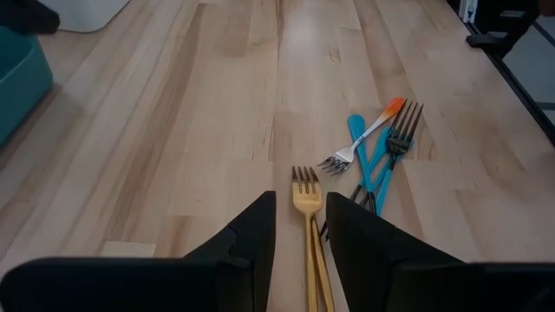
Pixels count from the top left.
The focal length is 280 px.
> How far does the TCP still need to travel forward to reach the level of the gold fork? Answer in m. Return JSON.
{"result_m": 0.118}
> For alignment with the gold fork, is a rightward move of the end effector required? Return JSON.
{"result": true}
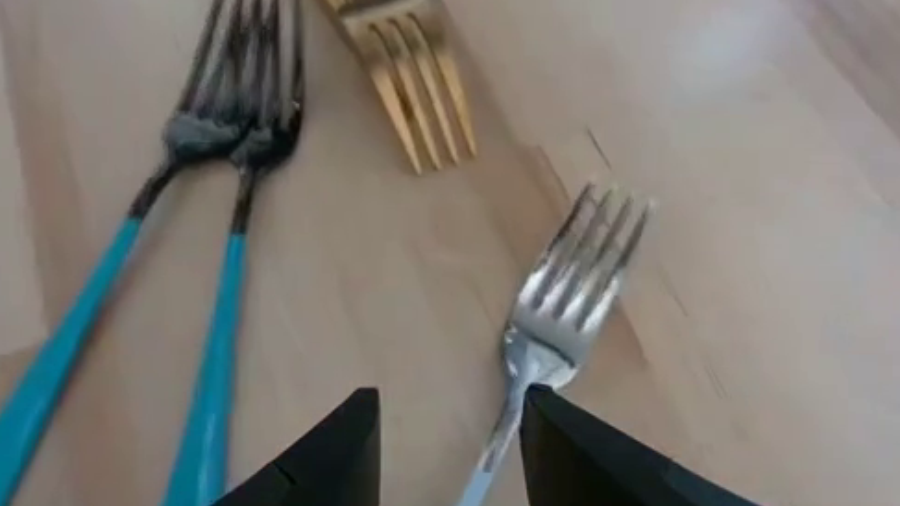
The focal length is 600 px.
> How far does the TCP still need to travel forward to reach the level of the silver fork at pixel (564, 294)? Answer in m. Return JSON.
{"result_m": 0.050}
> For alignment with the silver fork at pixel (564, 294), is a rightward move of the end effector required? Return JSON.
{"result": true}
